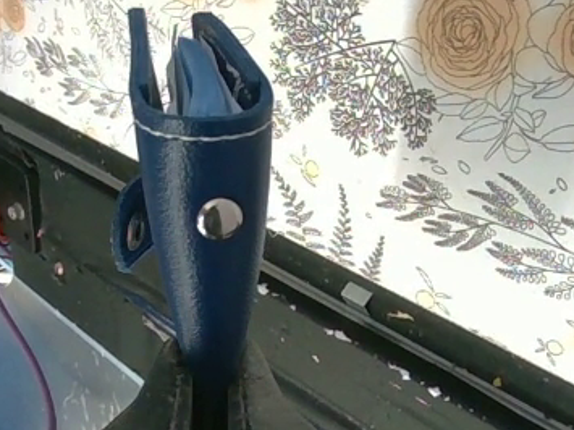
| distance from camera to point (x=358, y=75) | 27.9 cm |
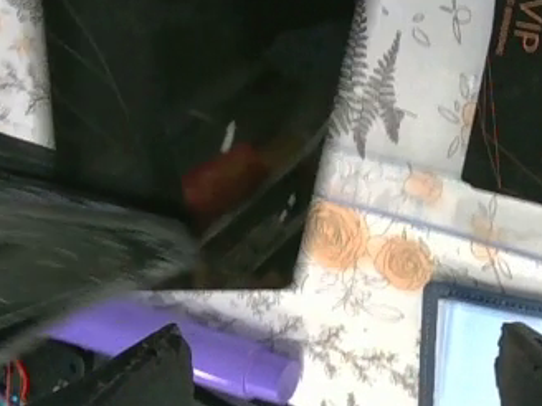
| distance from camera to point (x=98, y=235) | 14.2 cm |
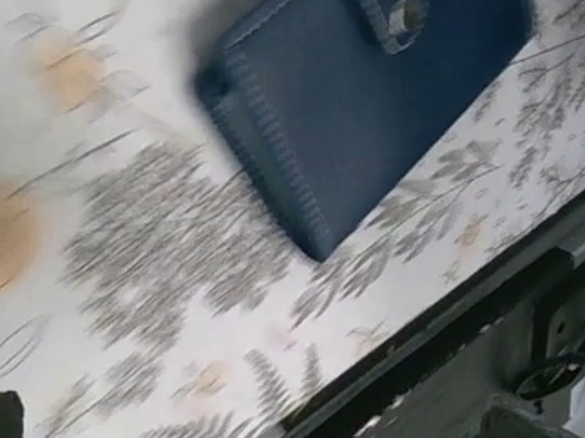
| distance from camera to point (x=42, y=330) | 19.2 cm |
